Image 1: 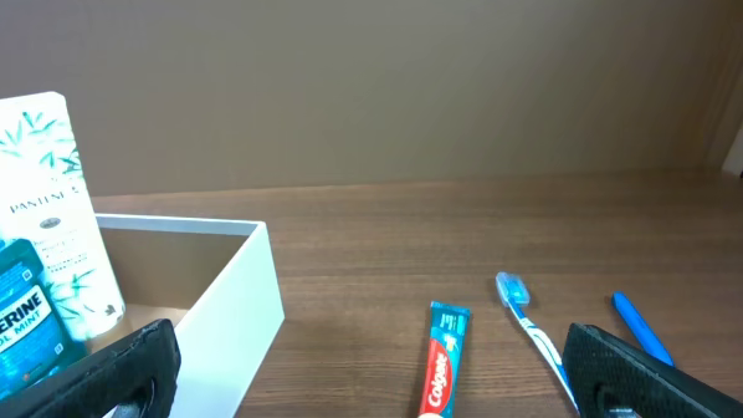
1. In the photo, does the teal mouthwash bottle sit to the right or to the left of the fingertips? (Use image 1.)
Left.
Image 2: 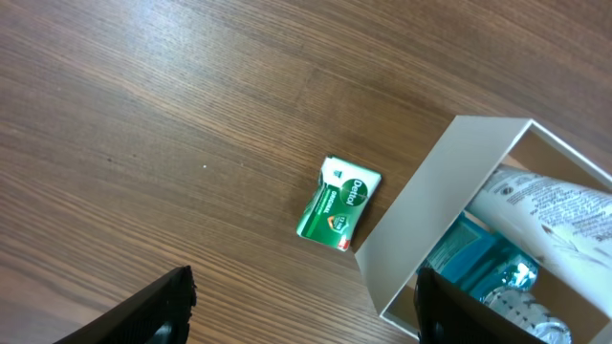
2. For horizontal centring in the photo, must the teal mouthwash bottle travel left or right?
Left.
